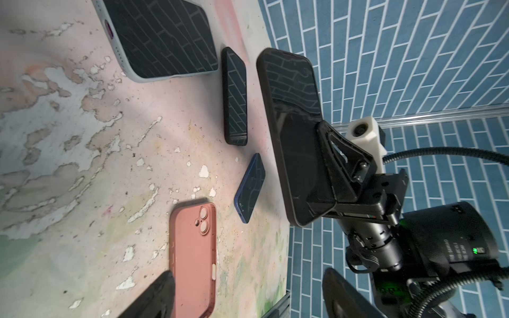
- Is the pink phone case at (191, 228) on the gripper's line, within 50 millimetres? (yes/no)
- no
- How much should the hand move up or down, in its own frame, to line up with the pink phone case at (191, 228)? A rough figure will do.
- down 71 millimetres
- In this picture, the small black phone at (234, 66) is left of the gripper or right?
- left
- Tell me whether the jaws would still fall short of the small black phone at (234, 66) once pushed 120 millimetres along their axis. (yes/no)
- yes
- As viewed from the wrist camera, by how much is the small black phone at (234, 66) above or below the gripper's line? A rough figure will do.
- up 104 millimetres
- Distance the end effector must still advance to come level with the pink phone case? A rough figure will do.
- approximately 113 millimetres
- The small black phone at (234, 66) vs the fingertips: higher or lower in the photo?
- higher
